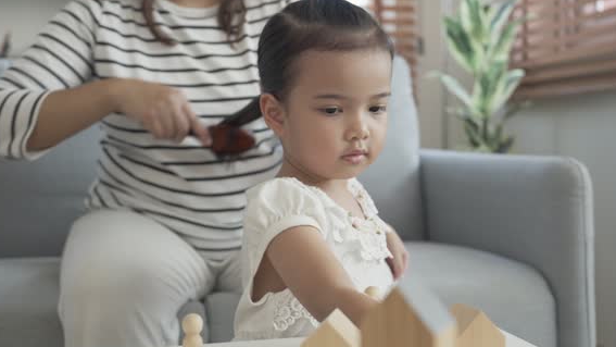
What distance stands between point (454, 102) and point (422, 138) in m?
0.20

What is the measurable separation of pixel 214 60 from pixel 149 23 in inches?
5.6

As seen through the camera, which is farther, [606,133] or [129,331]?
[606,133]

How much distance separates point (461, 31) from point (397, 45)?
21.2 inches

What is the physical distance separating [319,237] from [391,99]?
1.29 m

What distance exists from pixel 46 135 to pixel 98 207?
220mm

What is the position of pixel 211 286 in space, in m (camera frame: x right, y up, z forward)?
(-0.18, -0.21, 1.28)

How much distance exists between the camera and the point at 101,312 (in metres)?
1.06

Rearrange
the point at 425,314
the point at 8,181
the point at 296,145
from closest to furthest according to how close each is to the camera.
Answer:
the point at 425,314, the point at 296,145, the point at 8,181

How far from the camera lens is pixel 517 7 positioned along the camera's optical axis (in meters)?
2.71

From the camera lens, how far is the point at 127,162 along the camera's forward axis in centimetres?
132

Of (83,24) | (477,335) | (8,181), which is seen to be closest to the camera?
(477,335)

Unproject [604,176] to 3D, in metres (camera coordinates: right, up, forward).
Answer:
(0.91, -0.01, 2.21)

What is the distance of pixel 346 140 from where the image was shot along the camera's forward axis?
82 cm

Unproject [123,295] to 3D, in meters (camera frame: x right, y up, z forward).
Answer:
(-0.28, -0.18, 1.07)

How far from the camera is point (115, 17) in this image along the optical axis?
4.38ft

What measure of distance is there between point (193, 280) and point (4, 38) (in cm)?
183

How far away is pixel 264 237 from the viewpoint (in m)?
0.80

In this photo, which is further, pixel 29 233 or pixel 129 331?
pixel 29 233

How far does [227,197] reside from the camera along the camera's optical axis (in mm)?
1289

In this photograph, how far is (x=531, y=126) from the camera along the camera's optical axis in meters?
2.63

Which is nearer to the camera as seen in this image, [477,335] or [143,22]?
[477,335]

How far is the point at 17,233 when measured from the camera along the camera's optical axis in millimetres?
1673
